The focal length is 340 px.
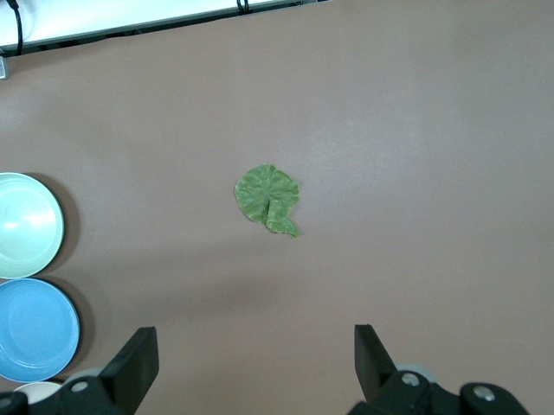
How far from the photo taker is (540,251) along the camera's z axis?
0.600 metres

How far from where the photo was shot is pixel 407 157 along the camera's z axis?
60.5 cm

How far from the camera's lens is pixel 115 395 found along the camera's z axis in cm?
11.2

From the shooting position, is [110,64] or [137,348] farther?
[110,64]

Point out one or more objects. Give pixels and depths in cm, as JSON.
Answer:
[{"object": "lettuce", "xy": [267, 199], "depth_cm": 61.6}]

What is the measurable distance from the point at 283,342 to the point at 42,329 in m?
0.465

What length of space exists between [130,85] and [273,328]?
0.531m

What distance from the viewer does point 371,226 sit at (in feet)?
2.009

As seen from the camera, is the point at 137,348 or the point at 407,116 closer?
the point at 137,348

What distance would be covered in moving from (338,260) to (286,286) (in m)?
0.108

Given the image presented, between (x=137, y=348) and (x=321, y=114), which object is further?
(x=321, y=114)

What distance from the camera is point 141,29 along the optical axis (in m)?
0.625

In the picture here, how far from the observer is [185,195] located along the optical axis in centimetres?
62.7

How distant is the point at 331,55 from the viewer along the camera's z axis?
0.606 metres

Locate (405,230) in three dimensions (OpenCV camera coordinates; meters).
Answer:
(0.231, 0.039, 0.610)

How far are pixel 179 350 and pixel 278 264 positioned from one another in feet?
0.827

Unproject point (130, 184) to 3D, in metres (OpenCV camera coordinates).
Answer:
(-0.281, -0.046, 0.631)

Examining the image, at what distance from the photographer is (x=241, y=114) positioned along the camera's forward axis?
617 millimetres
